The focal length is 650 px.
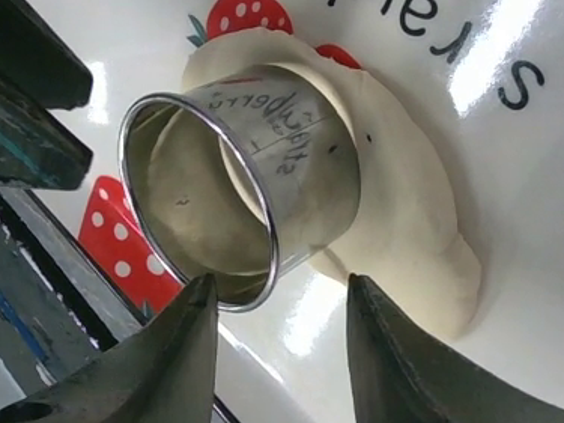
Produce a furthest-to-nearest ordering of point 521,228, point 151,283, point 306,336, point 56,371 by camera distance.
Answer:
point 56,371 → point 151,283 → point 306,336 → point 521,228

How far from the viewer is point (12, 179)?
161 millimetres

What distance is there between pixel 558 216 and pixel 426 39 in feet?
0.17

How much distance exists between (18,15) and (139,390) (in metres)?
0.11

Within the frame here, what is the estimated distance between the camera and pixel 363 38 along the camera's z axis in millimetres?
166

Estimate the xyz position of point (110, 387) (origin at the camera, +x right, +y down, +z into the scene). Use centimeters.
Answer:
(-2.2, 2.3, 8.3)

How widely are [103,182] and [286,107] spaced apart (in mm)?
133

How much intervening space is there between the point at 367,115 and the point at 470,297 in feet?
0.17

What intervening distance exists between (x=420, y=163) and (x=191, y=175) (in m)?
0.07

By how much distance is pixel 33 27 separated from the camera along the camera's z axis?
0.16 meters

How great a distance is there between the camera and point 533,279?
15.5 cm

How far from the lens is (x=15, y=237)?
0.36 metres

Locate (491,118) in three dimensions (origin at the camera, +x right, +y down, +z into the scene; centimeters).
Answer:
(4.8, -2.2, 14.9)

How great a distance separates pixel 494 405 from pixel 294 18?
0.428 feet

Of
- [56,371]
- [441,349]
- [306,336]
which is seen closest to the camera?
[441,349]

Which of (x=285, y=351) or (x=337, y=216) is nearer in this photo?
(x=337, y=216)

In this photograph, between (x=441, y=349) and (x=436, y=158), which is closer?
(x=441, y=349)

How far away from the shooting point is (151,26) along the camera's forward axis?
0.722 feet

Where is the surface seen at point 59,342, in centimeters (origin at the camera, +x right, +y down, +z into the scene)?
(-12.4, 7.3, 36.3)

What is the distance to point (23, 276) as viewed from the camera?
0.37m

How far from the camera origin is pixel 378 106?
16.1cm

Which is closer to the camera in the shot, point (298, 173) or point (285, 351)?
point (298, 173)

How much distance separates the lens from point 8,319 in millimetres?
395
